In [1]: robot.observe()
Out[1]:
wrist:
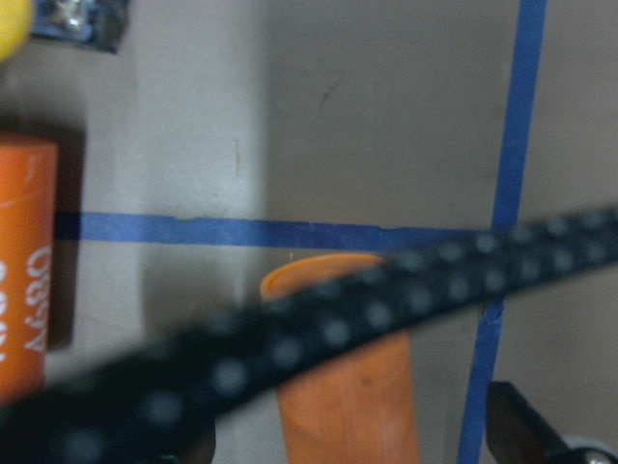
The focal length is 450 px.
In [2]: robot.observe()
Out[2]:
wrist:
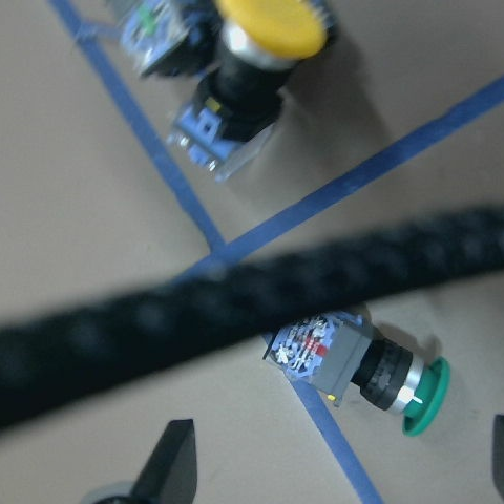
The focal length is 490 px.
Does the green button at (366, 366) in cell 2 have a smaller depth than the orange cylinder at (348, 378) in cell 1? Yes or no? no
